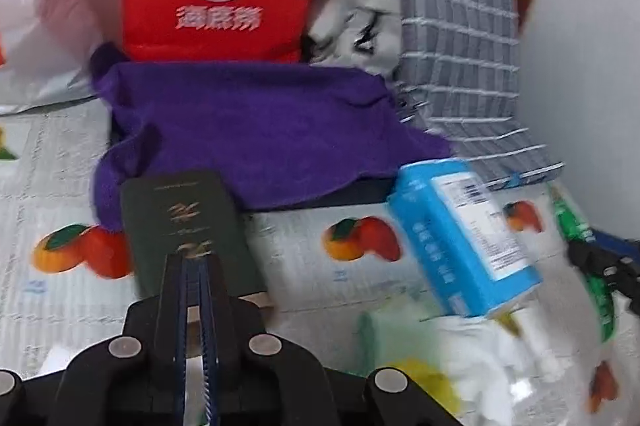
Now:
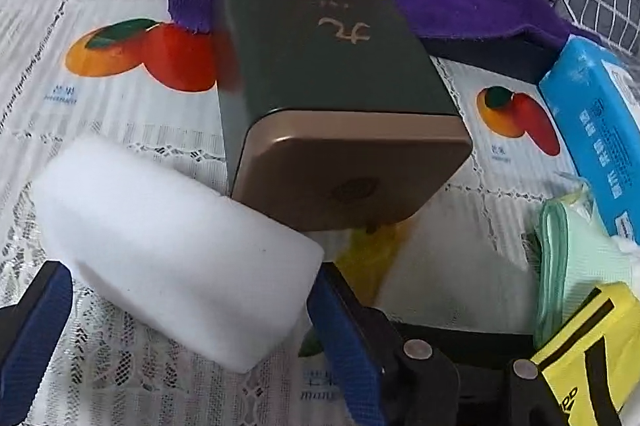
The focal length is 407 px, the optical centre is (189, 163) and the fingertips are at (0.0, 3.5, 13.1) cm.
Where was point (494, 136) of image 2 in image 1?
[336, 263]
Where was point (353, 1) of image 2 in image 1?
[203, 223]
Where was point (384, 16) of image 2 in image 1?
[223, 230]
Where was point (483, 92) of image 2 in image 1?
[329, 230]
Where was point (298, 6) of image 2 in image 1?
[167, 236]
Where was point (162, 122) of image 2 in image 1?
[101, 302]
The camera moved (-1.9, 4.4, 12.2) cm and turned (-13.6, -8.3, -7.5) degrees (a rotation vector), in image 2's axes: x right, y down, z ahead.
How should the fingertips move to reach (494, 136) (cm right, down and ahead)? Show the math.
Same point in image 1: (336, 263)
Lens distortion: too large to triangulate
Depth ≈ 19.2 cm
Right of the camera ≈ 18.2 cm
Down from the camera ≈ -1.6 cm
From the fingertips = (right, down, depth) - fingertips = (18.2, -1.6, 19.2) - (0.0, 3.5, 13.1) = (18.2, -5.1, 6.1) cm
Would closing now pinch that exact spot? no
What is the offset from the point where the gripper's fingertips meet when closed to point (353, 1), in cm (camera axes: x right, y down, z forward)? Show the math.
Same point in image 1: (203, 223)
Lens distortion: too large to triangulate
Depth ≈ 14.3 cm
Right of the camera ≈ 6.5 cm
Down from the camera ≈ -6.4 cm
From the fingertips = (right, down, depth) - fingertips = (6.5, -6.4, 14.3) - (0.0, 3.5, 13.1) = (6.5, -9.9, 1.2) cm
Would closing now pinch that exact spot? no
